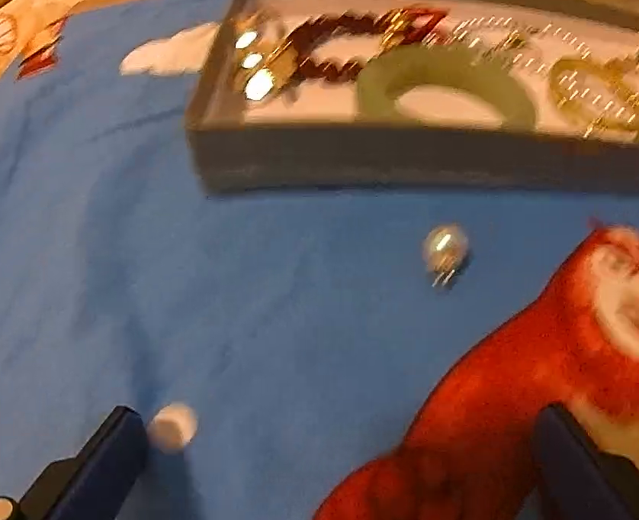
Which one is more in the foreground, the point at (345, 401) or the point at (107, 234)?
Going with the point at (345, 401).

distance from camera to the point at (520, 353)?
It's about 0.130m away.

Do you think the point at (226, 238) or the point at (628, 444) is closer to the camera?
Should be the point at (628, 444).

What's the distance from my viewpoint to the point at (59, 265)?
0.153m, roughly.

What is the distance between the camera and the point at (480, 246)?
Estimated at 0.156m.

Measure how far the point at (628, 444) and the point at (345, 401) are from each other.
Roughly 0.086m.

